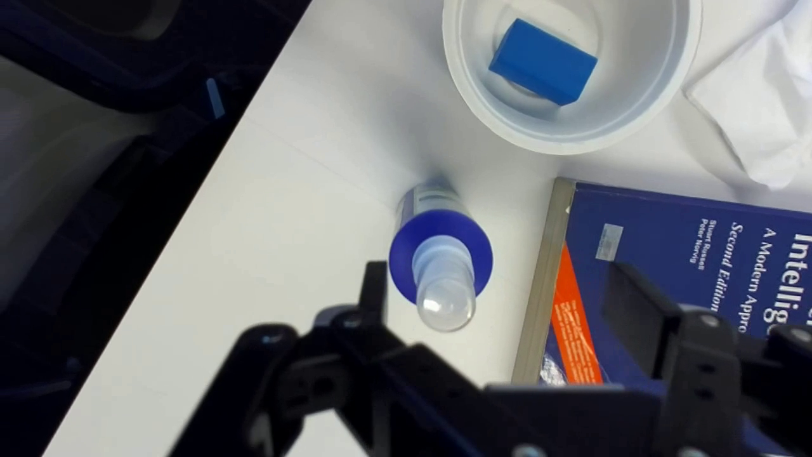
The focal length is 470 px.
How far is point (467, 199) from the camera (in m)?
0.37
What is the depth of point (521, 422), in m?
0.08
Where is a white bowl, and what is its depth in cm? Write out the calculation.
Pixel: (564, 142)
Opposite edges: (451, 77), (684, 77)
Span in pixels = 684 − 451 = 233 px
Physical span ≈ 14.7 cm
Distance from the camera = focal length × physical span / span in pixels = 470 × 14.7 / 233 = 29.7 cm
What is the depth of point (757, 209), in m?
0.33
